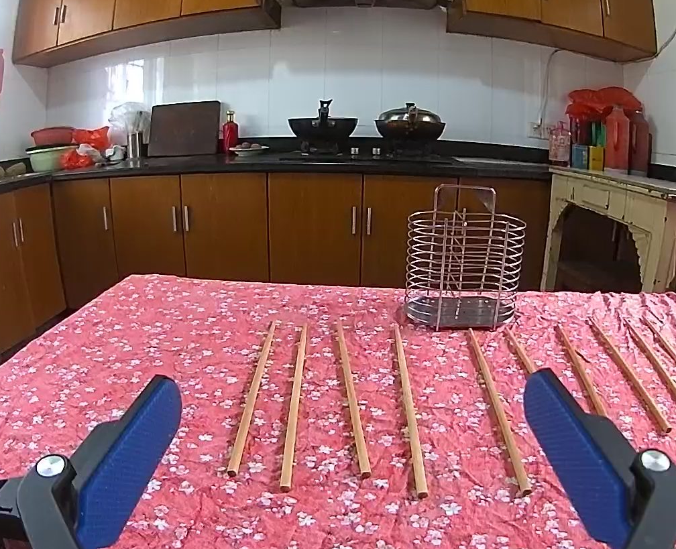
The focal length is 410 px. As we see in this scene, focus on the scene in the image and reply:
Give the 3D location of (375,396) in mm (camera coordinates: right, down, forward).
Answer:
(34, 110, 362)

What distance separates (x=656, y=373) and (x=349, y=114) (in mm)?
1932

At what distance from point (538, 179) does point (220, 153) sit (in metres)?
1.540

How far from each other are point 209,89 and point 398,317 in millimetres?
1980

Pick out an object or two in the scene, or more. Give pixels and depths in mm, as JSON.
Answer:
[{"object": "desk", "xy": [342, 546], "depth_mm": 207}]

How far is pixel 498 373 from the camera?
1.293ft

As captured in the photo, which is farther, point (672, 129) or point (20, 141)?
point (20, 141)

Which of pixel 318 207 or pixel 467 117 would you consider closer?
pixel 318 207

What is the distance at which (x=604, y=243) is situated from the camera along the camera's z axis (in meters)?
1.555

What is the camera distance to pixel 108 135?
201.8 cm

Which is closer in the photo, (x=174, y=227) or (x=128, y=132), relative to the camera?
(x=174, y=227)

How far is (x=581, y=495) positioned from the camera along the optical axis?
0.236ft

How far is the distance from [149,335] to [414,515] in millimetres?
362

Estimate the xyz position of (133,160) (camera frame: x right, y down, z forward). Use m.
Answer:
(-1.099, -0.598, 1.968)

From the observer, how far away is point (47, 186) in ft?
5.325

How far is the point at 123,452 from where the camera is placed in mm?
79

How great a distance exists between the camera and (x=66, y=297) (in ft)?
5.976

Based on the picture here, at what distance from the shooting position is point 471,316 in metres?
0.496
